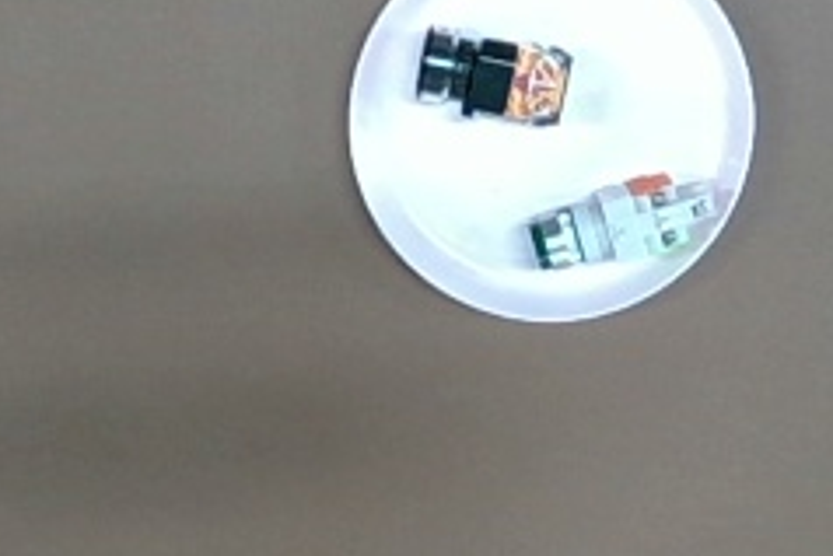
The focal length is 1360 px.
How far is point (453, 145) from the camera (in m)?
0.637
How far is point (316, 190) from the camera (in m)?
0.649
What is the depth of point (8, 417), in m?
0.674
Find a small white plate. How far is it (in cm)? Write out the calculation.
Location: (456, 183)
Opposite edges: (351, 120), (754, 120)
Span in pixels = 754 - 351 = 403 px
Physical span ~ 18.6 cm
Distance = focal length * physical span / span in pixels = 1360 * 18.6 / 403 = 62.8 cm
